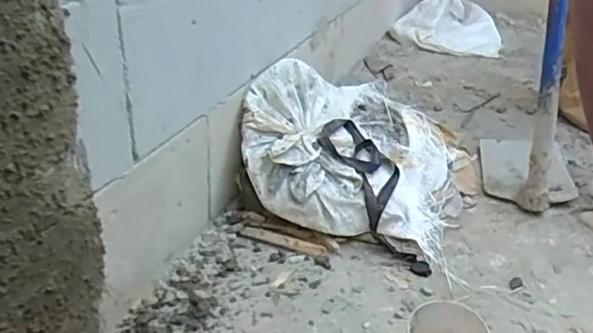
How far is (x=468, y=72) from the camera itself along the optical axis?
5.557 feet

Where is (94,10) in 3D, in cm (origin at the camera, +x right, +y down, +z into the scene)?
(-19.0, -15.3, 58.8)

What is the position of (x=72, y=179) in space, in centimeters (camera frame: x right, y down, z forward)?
(-21.7, 1.2, 61.5)

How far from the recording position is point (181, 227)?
85.0cm

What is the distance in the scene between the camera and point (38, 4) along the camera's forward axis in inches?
20.55

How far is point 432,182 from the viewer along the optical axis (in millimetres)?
977

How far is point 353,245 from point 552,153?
0.403 meters

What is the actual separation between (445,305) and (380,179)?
1.024 feet

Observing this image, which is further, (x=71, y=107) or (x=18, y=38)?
(x=71, y=107)

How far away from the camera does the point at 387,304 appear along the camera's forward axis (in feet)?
2.592

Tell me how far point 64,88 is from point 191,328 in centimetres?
34.7

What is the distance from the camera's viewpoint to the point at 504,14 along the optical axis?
2.385 m

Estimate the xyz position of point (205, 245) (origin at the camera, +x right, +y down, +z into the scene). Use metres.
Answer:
(-0.131, 0.121, 0.904)

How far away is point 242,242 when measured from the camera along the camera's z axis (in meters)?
0.917

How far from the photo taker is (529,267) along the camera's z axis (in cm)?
84.5

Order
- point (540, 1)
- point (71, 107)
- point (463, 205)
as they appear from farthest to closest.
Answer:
1. point (540, 1)
2. point (463, 205)
3. point (71, 107)

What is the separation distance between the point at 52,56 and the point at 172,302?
1.242 ft

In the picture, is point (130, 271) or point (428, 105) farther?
point (428, 105)

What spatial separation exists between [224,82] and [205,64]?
78mm

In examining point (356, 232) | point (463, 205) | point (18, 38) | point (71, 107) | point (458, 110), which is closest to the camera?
point (18, 38)

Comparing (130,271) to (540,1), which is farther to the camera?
(540,1)

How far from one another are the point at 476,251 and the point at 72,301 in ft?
1.901

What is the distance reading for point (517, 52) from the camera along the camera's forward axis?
1928mm
